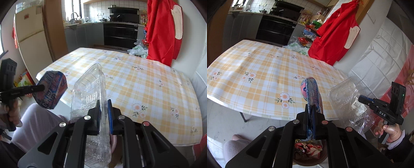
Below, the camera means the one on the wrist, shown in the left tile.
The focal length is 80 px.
**From the camera, how far is point (x=132, y=122)? Report lengths in cm. Tell me briefly.**
Close to 6.7 centimeters.

**Tell me which of point (x=127, y=35) and point (x=130, y=58) sits nearer to the lens. Tell me briefly.**
Point (x=130, y=58) is nearer the lens.

**Identify whichever of point (x=158, y=37) and point (x=92, y=126) lies farther from the camera. Tell me briefly.**
Probably point (x=158, y=37).

**What distance separates point (x=143, y=28) from the camera? Report lengths in cm. Tell me briefly.**
Approximately 132.3 centimeters.

**Can you tell how far point (x=163, y=125) is from the camera? Report lengths in cm. Tell me briefly.**
Point (x=163, y=125) sits about 20.6 centimeters away.

**In three-dimensional space, how far apart are point (x=163, y=125) and point (x=130, y=58)? Report lengths in cm. Tell me briefly.**
About 50.7 centimeters apart.

**What's the straight distance from point (x=158, y=37) over to point (x=92, y=126)? Report lengths in cm. Tell me briefly.**
They're about 65.7 centimeters apart.

**What's the distance between point (x=132, y=122) and point (x=143, y=28)? Report lengths in cm. Tell me briefly.**
Approximately 200.1 centimeters.

